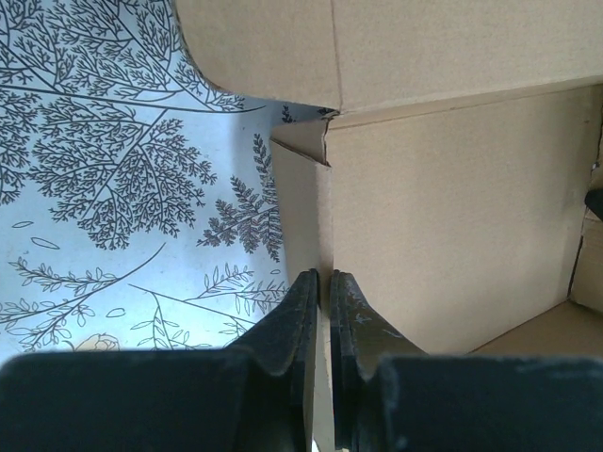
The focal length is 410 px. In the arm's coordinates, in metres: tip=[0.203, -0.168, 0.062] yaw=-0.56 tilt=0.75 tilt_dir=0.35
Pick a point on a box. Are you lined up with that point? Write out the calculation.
Box: at (436, 181)
Spot straight below the gripper: (289, 251)
Gap right in the picture ~ 0.095 m
Gap up in the picture ~ 0.020 m
Picture right, in the arm's axes = (cos(yaw), sin(yaw)) = (cos(-0.56), sin(-0.56)) = (0.847, -0.531)
Picture up, in the arm's axes = (-sin(yaw), cos(yaw)) = (0.531, 0.847)
Move = gap right * picture right + gap up * picture up = 0.095 * (0.847, -0.531) + 0.020 * (0.531, 0.847) = (0.091, -0.034) m
Goal = tip + move = (0.203, -0.168) + (0.091, -0.034) = (0.294, -0.202) m
Length of the move = sqrt(0.091**2 + (-0.034)**2) = 0.097 m
Lined up (within 0.02 m)? 0.097 >= 0.02, so no
